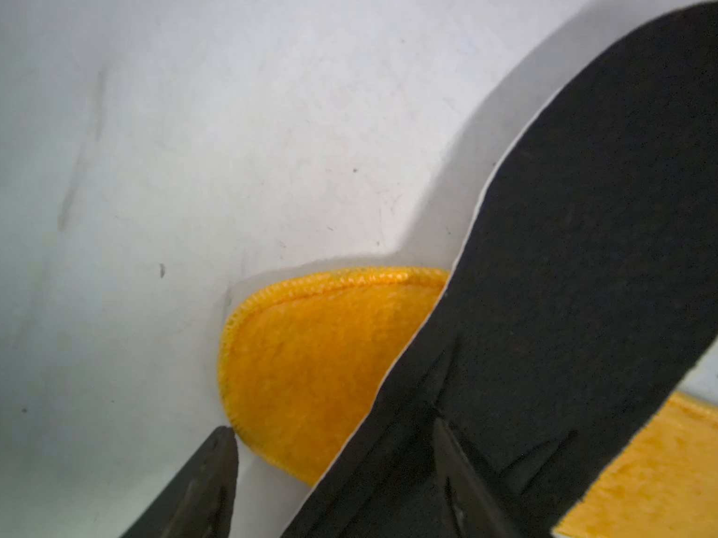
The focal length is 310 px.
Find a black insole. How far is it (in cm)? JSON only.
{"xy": [596, 284], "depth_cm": 8.8}
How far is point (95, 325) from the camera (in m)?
0.091
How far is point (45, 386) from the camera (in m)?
0.092
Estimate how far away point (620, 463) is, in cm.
9.5
